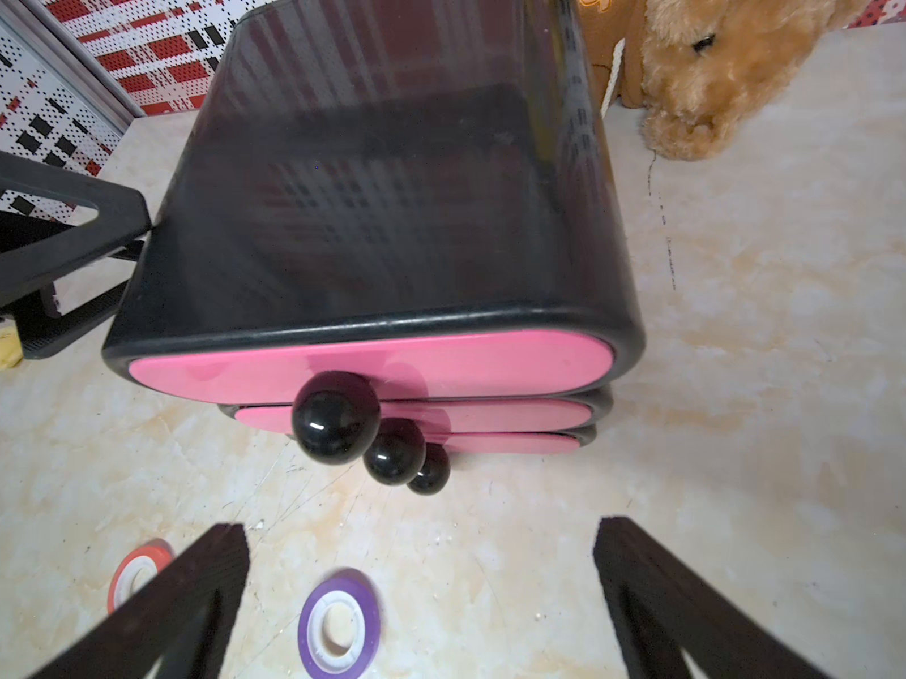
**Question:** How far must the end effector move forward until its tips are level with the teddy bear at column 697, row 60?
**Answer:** 10.4 in

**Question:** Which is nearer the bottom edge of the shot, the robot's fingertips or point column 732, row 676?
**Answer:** Point column 732, row 676

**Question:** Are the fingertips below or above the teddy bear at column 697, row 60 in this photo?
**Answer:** Below

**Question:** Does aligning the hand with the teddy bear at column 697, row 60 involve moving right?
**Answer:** Yes

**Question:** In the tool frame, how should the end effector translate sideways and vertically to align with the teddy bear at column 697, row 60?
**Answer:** Right: 7.8 in, up: 5.1 in

